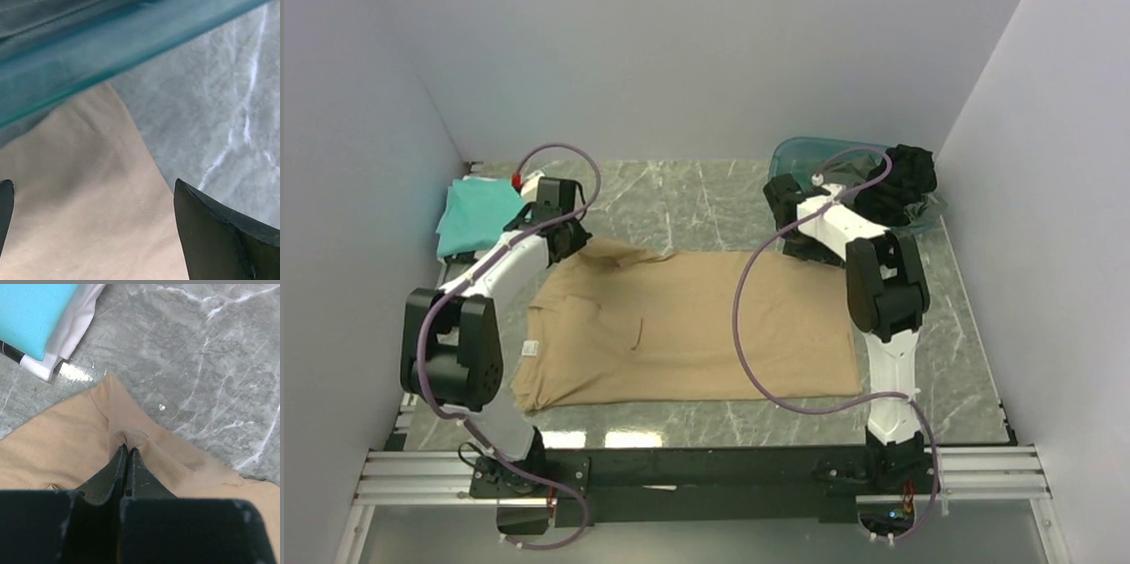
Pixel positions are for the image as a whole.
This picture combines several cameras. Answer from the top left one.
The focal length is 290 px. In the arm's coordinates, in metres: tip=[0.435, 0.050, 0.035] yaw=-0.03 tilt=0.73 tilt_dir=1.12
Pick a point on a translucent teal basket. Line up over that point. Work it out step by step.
Translucent teal basket: pixel (82, 59)
Going straight down, the gripper lands at: (80, 176)
Gap right in the image ≈ 0.001 m
Gap up in the image ≈ 0.065 m
Image right, in the arm's axes = (cos(yaw), sin(yaw)) = (cos(-0.03), sin(-0.03)) = (1.000, -0.030)
Image up, in the arm's axes = (-sin(yaw), cos(yaw)) = (0.030, 1.000)
Move = gap right × image right + gap up × image up = 0.001 × (1.000, -0.030) + 0.065 × (0.030, 1.000) = (0.003, 0.065) m
New position = tip + move = (0.435, 0.050) + (0.003, 0.065) = (0.438, 0.115) m
Distance to move = √(0.003² + 0.065²) = 0.065 m
Lined up before moving (within 0.02 m)? 0.065 ≥ 0.02, so no
